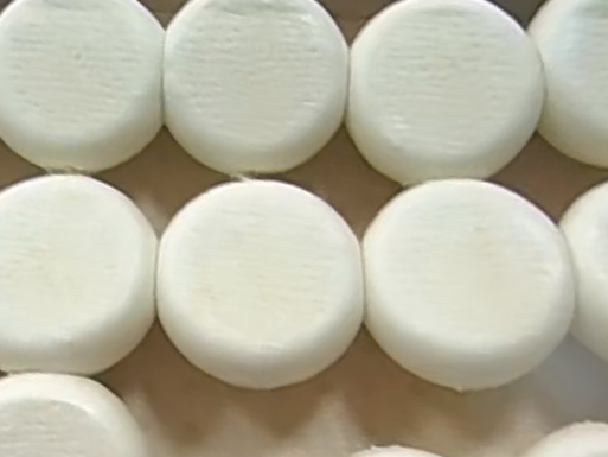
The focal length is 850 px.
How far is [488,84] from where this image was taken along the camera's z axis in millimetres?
443

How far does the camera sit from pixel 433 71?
446 millimetres

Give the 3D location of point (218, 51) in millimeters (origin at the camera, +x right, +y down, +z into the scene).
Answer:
(-45, -93, 447)

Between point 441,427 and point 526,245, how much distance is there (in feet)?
0.358

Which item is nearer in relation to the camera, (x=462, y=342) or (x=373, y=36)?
(x=462, y=342)

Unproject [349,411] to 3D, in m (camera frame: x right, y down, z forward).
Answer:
(0.024, 0.099, 0.458)

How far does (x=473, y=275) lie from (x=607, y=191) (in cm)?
8.4

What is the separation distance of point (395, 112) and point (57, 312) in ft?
0.659

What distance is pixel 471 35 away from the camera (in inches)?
17.69

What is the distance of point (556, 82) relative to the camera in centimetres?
45.0

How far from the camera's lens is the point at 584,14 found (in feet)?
1.497

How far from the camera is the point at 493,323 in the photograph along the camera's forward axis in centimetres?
40.6

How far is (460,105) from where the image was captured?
442mm

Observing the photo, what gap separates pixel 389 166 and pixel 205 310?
0.426ft

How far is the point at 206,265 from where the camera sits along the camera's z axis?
41.1cm

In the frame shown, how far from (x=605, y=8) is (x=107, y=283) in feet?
0.962

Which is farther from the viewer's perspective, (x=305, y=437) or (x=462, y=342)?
(x=305, y=437)

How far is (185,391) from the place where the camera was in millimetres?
455

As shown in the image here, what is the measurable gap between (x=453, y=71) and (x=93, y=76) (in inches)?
7.35

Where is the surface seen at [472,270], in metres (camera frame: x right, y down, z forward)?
(0.081, 0.020, 0.417)
